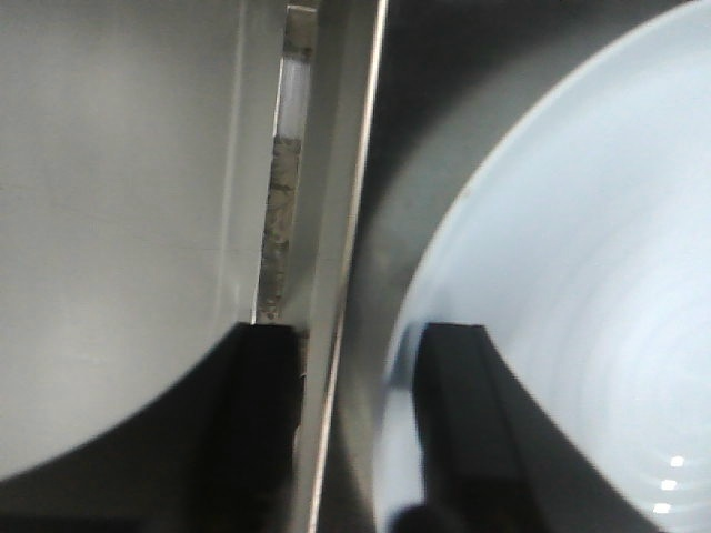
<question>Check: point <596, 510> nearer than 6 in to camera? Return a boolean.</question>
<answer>True</answer>
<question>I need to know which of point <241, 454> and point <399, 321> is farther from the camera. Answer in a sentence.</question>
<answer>It would be point <399, 321>.</answer>
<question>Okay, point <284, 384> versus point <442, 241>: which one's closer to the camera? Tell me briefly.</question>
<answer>Point <284, 384>.</answer>
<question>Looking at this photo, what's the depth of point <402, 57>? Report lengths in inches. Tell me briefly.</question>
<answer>Looks like 4.3 in.</answer>
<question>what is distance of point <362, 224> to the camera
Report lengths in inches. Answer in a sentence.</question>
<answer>I'd say 4.5 in.</answer>
